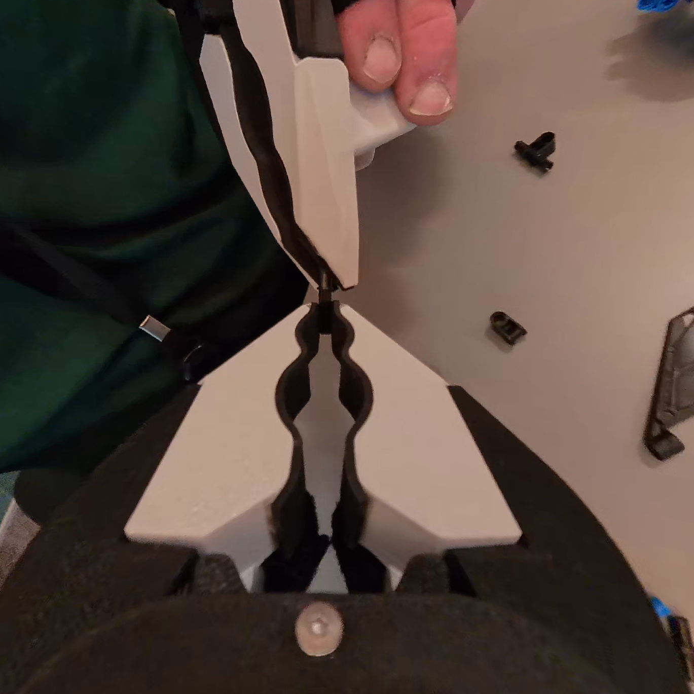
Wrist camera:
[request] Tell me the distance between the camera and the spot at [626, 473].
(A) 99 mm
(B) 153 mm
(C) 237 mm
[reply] B
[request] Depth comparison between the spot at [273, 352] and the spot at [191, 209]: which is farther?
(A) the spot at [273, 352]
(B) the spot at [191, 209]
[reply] B
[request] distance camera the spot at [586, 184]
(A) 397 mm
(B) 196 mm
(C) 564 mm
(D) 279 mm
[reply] B
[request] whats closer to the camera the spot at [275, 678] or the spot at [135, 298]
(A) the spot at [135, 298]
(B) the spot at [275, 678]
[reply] B
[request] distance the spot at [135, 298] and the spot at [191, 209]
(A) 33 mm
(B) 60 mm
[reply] B
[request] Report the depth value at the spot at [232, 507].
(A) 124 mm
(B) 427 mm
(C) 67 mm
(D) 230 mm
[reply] C
